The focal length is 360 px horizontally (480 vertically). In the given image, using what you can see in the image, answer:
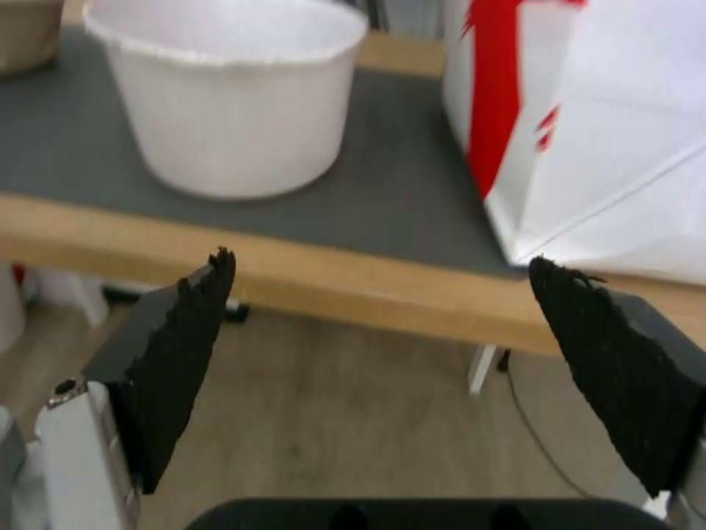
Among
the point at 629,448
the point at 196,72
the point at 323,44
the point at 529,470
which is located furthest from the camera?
the point at 529,470

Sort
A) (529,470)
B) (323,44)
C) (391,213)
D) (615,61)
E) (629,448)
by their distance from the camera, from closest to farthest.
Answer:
1. (629,448)
2. (615,61)
3. (391,213)
4. (323,44)
5. (529,470)

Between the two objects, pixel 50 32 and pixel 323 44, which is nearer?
pixel 323 44

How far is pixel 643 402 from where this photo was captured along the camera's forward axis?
3.14 inches

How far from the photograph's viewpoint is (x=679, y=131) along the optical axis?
7.97 inches

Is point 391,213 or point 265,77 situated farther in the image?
point 391,213

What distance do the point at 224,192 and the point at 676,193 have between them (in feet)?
1.021

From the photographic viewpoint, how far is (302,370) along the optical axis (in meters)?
1.202

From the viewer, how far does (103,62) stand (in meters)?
0.512

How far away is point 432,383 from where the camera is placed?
122.1cm

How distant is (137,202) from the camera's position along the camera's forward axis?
30.0 cm

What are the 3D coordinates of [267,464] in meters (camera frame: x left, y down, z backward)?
(0.247, 0.425, -1.013)

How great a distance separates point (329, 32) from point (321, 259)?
0.718 feet

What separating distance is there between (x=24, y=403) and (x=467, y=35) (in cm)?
137.8

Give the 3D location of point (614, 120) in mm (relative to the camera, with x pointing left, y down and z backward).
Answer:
(-149, -62, -203)

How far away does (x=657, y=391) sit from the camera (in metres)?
0.076

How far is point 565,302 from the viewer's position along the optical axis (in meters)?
0.105

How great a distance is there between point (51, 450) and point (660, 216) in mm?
301

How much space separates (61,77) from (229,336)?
0.875m

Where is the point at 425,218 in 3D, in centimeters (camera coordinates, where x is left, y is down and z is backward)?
(-6.0, -2.9, -30.1)

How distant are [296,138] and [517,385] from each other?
1.213m

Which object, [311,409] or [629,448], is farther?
[311,409]

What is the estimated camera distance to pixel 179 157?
0.273 meters
